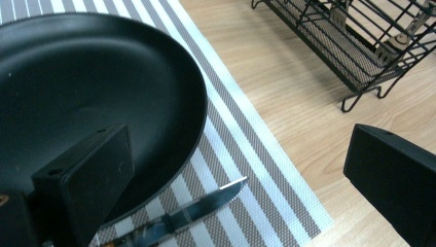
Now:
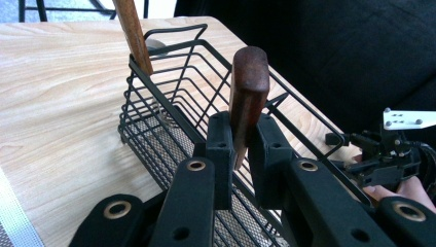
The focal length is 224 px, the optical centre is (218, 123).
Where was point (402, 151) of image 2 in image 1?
out of view
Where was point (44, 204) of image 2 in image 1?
[207, 28]
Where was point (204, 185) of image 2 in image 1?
on the gripper
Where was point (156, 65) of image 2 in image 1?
out of view
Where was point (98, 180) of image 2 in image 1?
[237, 24]
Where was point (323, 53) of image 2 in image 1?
out of view
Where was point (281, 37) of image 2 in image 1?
out of view
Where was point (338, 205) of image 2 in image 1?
on the gripper
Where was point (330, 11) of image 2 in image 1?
out of view
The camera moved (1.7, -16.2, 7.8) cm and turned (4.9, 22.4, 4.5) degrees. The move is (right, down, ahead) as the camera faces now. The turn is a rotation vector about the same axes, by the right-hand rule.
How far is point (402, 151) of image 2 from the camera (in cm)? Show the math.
In image 1: out of view, so can't triangulate
Depth ≈ 31.4 cm
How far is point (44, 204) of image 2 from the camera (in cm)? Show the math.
In image 1: (207, 28)
Lens distortion: small
With the camera's turn undone = (207, 28) rotated by (-4.9, -22.4, -4.5) degrees = (107, 46)
Shift in y = 46 − 204 = -158 px
Pixels from centre = 46 − 123 = -77 px
Depth = (focal length × move down − pixels from centre × move ahead) ÷ shift = (224 × (-16.2) − (-77) × 7.8) ÷ (-158) = (-3628.8 − (-600.6)) ÷ (-158) = -3028.2 ÷ (-158) = 19.2 cm
